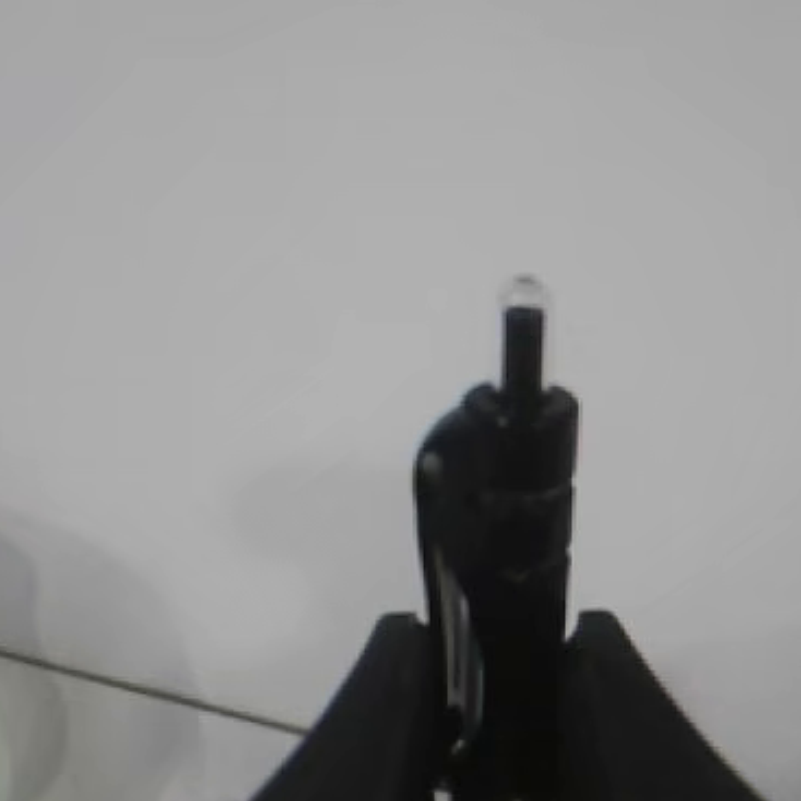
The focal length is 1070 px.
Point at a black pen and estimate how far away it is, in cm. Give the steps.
Pixel: (509, 481)
Edges: (433, 627), (566, 635)
Apparent size = √((566 - 433)² + (635 - 627)²) = 133 px
Physical size ≈ 1.4 cm
Distance from the camera = focal length · physical size / apparent size = 1070 · 1.4 / 133 = 11.3 cm
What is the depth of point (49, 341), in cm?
46.0
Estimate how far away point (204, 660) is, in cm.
36.0
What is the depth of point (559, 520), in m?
0.110
